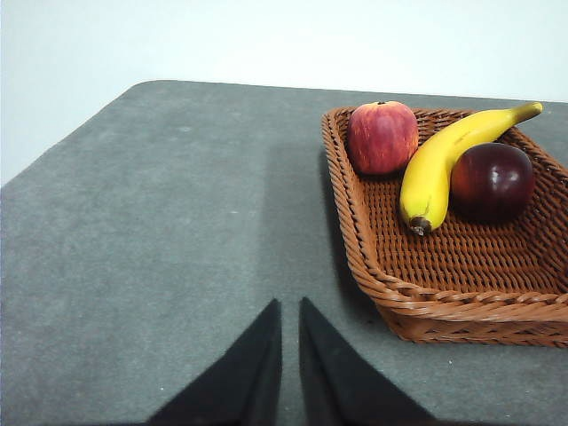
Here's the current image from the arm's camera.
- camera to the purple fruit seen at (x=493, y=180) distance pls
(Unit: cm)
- 32.2 cm
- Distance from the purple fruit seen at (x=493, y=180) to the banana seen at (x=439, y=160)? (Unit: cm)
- 5.2 cm
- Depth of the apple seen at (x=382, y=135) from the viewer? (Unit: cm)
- 37.2 cm
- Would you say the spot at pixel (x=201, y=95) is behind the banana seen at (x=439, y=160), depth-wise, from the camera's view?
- yep
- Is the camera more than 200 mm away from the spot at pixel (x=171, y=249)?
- yep
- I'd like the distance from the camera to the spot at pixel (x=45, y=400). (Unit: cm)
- 21.1 cm
